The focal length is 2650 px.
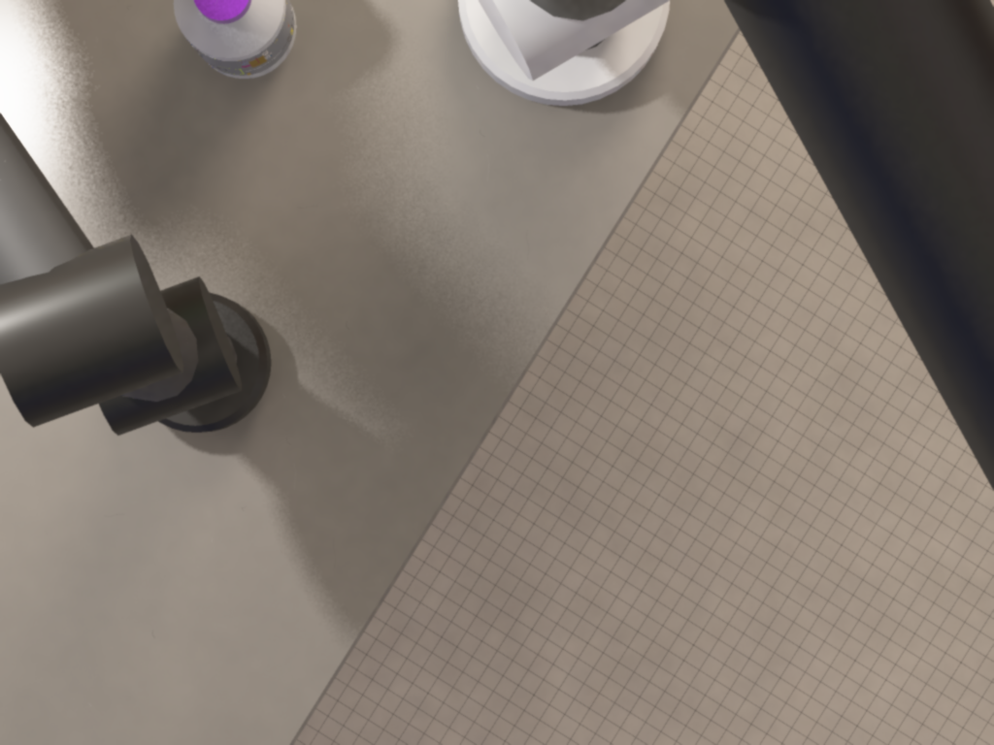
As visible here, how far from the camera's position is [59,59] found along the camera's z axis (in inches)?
59.32

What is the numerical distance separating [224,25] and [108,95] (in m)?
0.14

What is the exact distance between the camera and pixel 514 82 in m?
1.47

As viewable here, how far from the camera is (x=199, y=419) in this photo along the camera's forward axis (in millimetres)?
1469

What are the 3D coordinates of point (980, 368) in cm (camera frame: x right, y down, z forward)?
(14.9, -0.1, 81.4)

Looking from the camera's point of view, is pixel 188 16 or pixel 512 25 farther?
pixel 188 16

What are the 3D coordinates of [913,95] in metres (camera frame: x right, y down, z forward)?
(0.120, -0.080, 0.761)

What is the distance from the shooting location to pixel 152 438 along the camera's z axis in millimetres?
1504

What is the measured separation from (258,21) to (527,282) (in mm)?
221

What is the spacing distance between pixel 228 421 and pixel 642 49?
12.16 inches

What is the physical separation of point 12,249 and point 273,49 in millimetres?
405

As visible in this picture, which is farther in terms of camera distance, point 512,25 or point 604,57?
point 604,57

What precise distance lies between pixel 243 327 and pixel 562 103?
0.22 m

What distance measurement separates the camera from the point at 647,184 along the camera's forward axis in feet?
7.24

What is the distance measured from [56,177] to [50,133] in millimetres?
25

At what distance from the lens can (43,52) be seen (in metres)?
1.51

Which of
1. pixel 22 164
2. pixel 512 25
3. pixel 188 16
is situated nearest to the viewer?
pixel 22 164

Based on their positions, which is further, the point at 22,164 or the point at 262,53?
the point at 262,53

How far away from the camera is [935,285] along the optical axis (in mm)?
799

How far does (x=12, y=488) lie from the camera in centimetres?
150.3

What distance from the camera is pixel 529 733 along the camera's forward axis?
2.20 m

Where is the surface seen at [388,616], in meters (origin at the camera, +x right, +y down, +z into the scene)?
(-0.090, 0.203, 2.201)

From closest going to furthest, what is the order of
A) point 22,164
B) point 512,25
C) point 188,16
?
point 22,164 → point 512,25 → point 188,16
